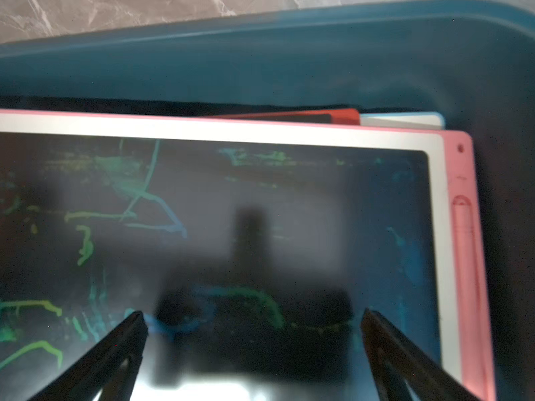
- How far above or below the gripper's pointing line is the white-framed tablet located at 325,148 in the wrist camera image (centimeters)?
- up: 5.7 centimeters
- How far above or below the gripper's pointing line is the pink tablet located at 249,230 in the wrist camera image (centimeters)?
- up: 2.5 centimeters
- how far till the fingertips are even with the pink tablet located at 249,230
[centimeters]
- about 2.9 centimeters
